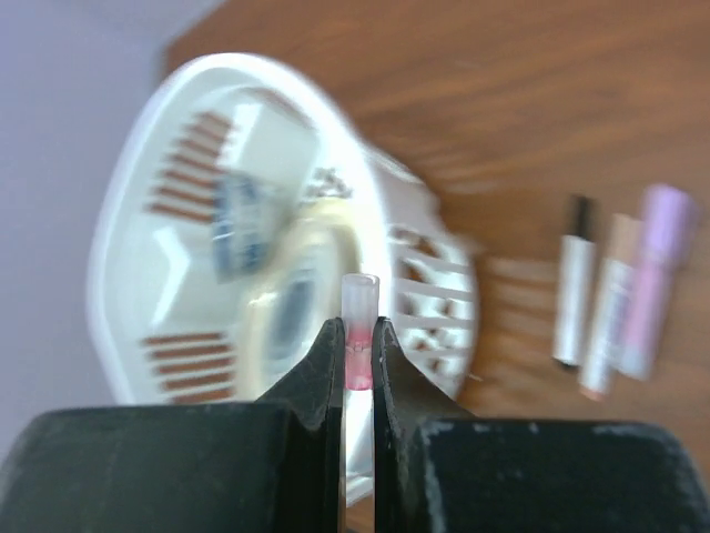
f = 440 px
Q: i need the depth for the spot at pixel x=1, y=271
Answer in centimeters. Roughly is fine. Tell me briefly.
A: The spot at pixel x=1, y=271 has a depth from the camera of 66 centimeters.
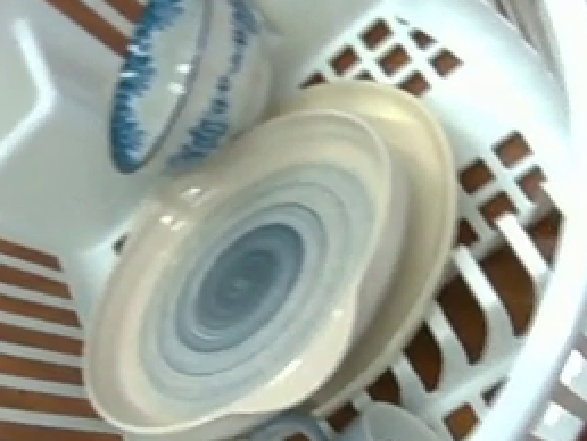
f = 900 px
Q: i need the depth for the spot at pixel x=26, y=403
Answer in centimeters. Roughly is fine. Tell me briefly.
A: The spot at pixel x=26, y=403 has a depth from the camera of 45 centimeters.
